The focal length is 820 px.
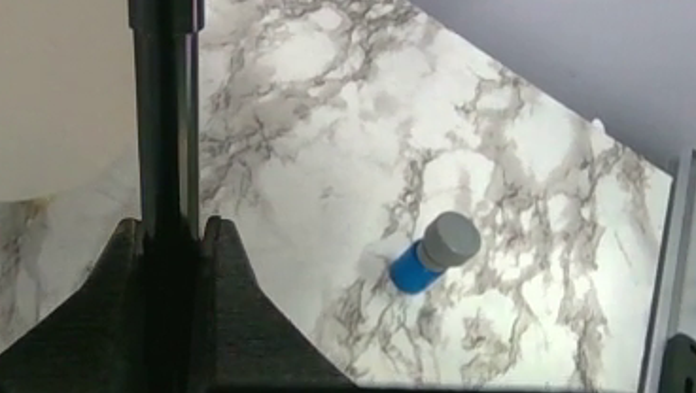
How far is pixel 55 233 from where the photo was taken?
18.52 inches

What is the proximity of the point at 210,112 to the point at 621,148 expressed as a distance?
390 mm

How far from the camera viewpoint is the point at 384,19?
721 mm

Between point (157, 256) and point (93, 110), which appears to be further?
point (93, 110)

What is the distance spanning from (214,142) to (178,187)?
1.498 ft

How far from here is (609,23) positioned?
2.440 ft

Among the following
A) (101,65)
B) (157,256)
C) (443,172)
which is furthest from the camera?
(443,172)

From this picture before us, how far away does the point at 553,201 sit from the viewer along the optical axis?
0.688m

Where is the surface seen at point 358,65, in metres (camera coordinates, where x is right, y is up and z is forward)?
(0.007, 0.108, 0.672)

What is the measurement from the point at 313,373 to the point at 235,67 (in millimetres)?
541

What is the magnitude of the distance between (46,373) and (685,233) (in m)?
0.729

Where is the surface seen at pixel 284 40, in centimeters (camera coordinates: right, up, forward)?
(-5.1, 12.5, 64.8)

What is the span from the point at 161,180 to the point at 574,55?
71.6 cm

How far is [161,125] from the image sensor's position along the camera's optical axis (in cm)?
10.6

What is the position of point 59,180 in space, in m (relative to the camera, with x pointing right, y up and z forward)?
(-0.153, 0.008, 0.418)

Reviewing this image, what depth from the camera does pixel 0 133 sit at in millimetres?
380

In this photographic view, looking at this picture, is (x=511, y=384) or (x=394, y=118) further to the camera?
(x=394, y=118)

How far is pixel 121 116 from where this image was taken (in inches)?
14.69

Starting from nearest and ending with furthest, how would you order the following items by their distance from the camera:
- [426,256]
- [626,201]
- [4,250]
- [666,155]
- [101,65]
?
[101,65] → [4,250] → [426,256] → [626,201] → [666,155]

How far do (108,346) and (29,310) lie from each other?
1.266ft

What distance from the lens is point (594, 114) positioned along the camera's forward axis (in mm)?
811

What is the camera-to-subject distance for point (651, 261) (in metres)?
0.703
